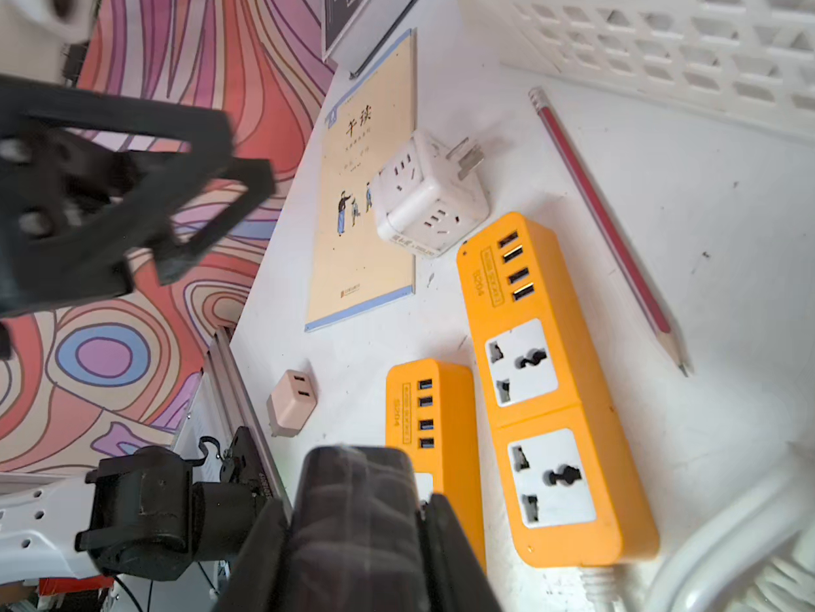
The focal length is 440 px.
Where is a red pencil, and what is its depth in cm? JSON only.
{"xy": [659, 323], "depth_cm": 20.2}
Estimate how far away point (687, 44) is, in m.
0.162
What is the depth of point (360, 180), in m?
0.453
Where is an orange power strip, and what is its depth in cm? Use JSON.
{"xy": [581, 519], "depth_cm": 18.0}
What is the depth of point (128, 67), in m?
0.533
